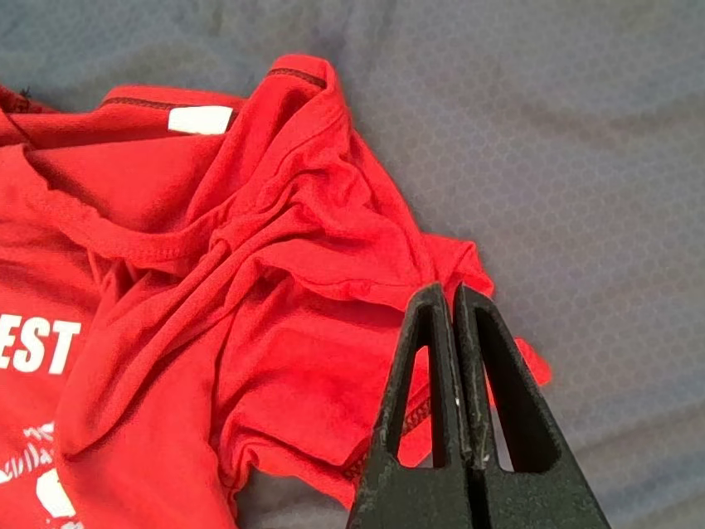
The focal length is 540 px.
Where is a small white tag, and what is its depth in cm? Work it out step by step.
Pixel: (196, 118)
Opposite edges: (168, 119), (229, 119)
Apparent size = 229 - 168 = 61 px
Real size ≈ 3.0 cm
Distance from the camera = focal length * real size / apparent size = 540 * 3.0 / 61 = 26.6 cm
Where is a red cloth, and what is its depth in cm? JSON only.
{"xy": [207, 264], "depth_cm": 25.6}
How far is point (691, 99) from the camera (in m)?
0.27
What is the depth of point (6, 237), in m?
0.28
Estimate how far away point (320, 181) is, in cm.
26.2
